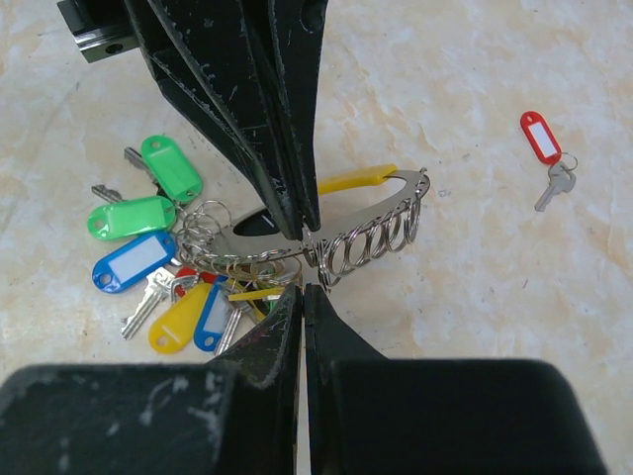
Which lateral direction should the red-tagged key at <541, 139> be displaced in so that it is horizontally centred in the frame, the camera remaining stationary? left
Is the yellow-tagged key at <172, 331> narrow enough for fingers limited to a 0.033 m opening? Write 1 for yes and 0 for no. 1
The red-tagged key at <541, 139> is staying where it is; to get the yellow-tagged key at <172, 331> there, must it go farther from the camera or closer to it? farther
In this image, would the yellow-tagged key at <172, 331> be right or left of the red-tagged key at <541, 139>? left
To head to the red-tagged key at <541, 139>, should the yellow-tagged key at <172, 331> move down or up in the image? up
